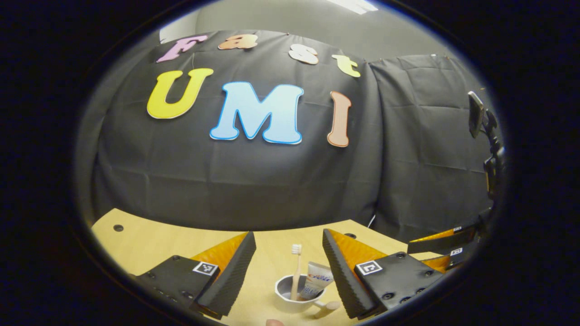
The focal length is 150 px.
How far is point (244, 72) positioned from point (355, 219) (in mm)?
1246

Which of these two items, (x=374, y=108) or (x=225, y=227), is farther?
(x=374, y=108)

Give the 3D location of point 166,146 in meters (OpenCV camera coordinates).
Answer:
(-0.554, -0.108, 0.466)

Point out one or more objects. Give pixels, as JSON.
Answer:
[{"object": "clamp stand", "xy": [480, 117]}, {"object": "toothbrush", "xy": [295, 282]}, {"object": "white cup", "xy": [285, 297]}, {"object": "wooden table", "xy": [149, 244]}, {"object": "toothpaste tube", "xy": [318, 280]}]

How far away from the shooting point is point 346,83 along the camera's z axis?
2.601 feet

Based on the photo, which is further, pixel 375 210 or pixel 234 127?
pixel 375 210

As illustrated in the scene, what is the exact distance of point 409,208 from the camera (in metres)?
0.684

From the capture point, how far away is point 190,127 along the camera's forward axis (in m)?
0.504

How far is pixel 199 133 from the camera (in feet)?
1.724

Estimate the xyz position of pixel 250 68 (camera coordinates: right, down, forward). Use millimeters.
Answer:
(-208, -587, 570)

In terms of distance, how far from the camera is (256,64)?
576mm

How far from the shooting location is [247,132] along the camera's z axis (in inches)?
23.78

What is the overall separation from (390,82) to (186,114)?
145.5 centimetres

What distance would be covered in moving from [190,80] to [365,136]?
3.653 feet

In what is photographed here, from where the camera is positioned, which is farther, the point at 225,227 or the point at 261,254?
the point at 225,227

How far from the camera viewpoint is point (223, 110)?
55.4 cm

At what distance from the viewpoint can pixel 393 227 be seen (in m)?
0.754

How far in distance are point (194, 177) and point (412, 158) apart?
4.102 feet
